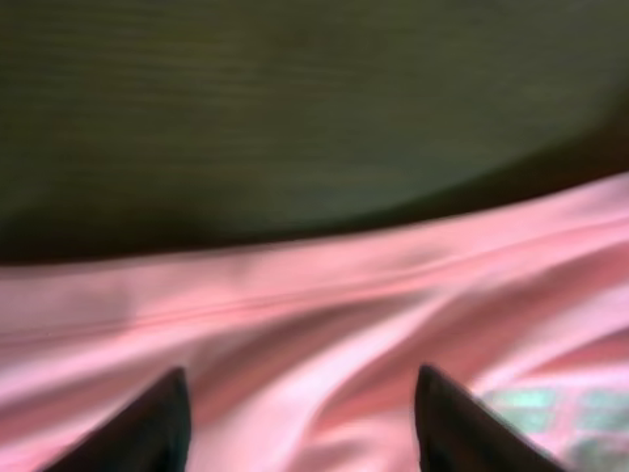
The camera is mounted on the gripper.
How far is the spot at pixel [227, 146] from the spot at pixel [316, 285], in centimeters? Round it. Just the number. 5
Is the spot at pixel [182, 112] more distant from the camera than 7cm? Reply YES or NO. YES
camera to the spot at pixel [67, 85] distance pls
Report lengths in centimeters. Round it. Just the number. 11
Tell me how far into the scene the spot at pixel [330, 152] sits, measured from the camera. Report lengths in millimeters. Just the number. 134
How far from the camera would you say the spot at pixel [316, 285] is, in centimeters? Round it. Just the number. 14
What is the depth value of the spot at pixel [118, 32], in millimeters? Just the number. 114
